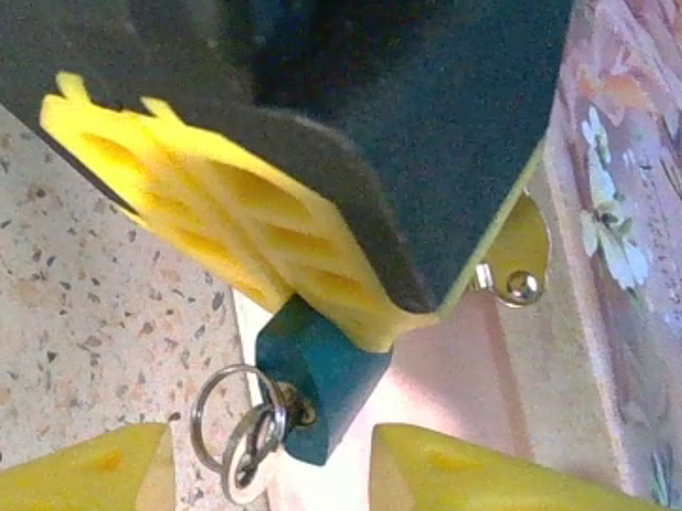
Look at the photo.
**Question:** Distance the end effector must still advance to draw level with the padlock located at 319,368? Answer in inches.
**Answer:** Around 0.4 inches to go.

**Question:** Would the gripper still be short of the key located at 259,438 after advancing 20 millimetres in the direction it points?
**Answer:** no

